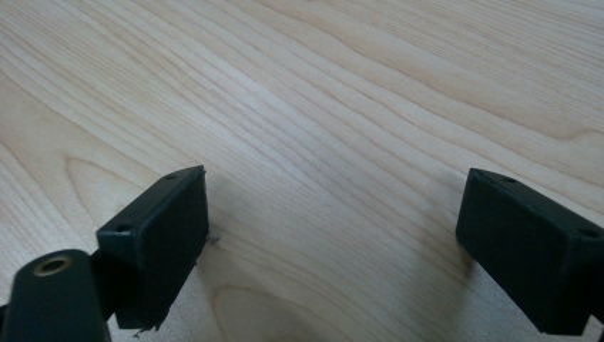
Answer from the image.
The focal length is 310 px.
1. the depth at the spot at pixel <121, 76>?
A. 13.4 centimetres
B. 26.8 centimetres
A. 13.4 centimetres
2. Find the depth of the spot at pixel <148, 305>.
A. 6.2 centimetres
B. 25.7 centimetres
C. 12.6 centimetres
A. 6.2 centimetres
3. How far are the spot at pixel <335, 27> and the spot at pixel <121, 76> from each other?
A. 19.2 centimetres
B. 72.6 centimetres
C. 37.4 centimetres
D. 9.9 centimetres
D. 9.9 centimetres
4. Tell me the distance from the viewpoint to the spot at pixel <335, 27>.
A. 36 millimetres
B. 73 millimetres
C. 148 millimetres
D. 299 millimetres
C. 148 millimetres
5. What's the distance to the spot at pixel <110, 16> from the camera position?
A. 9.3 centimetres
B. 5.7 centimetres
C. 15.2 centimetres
C. 15.2 centimetres
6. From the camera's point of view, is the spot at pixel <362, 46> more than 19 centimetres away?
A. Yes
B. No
B. No
